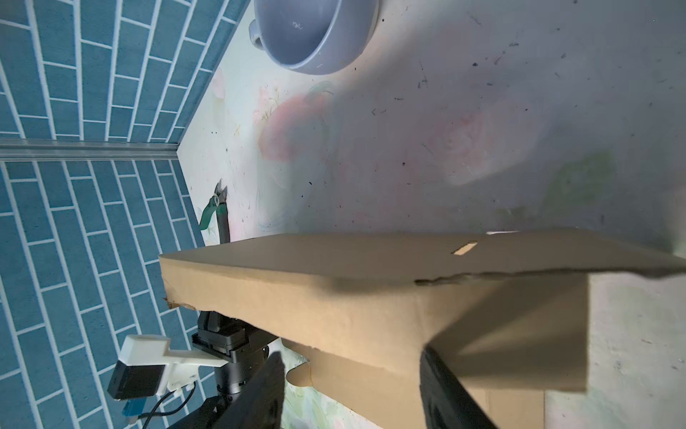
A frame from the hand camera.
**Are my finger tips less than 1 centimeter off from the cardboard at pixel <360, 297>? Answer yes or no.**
No

